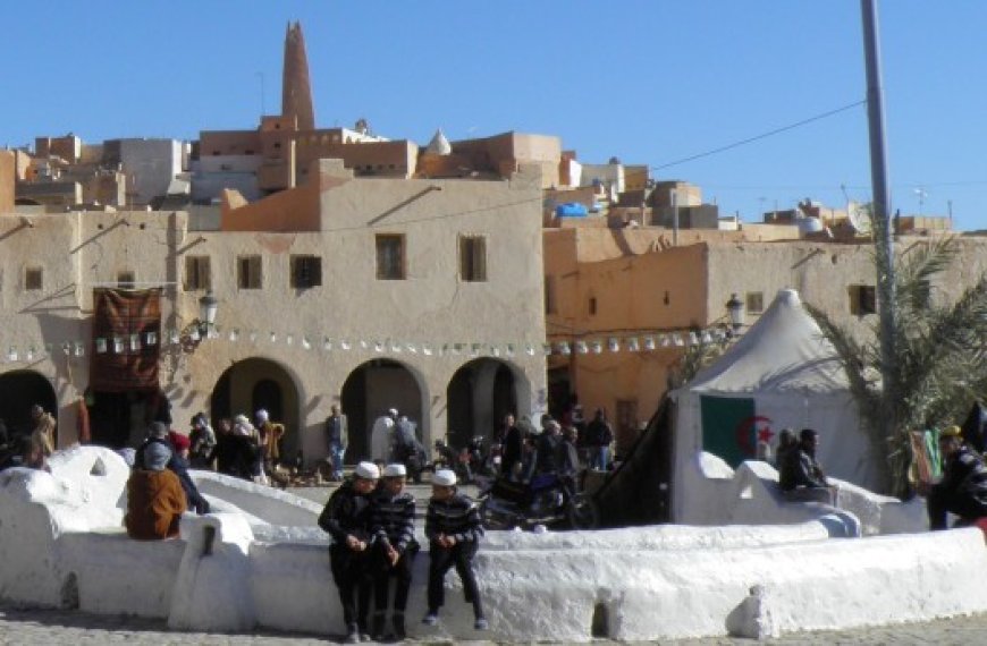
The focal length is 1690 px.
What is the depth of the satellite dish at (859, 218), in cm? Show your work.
Endpoints: (854, 201), (863, 235)
Physical size ≈ 39.5 cm
Size in the image = √((863 − 854)² + (235 − 201)²) = 35 px
Depth = focal length × physical size / size in the image = 1690 × 39.5 / 35 = 1907.3 cm
